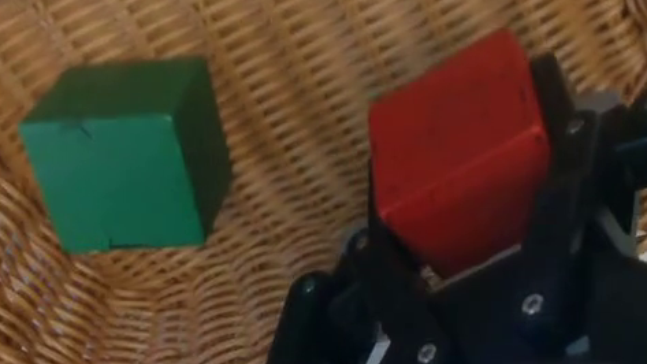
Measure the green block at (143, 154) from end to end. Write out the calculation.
Physical size: about 7.1 cm
Edge pixels: (30, 163), (228, 148)
Apparent size = sqrt((228 - 30)^2 + (163 - 148)^2) = 199 px
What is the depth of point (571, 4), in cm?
29.2
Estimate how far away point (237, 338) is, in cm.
32.9
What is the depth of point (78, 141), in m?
0.264
